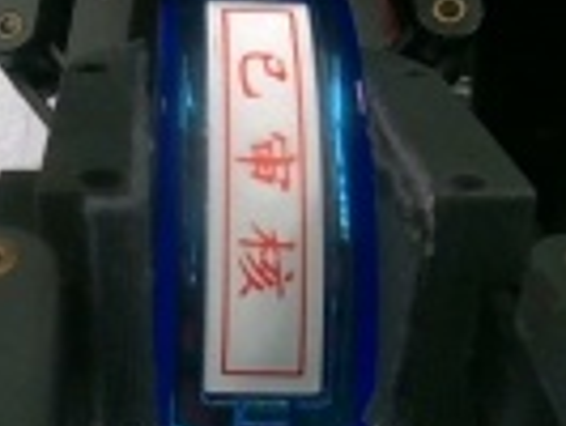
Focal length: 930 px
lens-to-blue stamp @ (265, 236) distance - 0.083 m.
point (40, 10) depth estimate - 0.155 m.
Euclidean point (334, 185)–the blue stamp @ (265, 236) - 0.008 m.
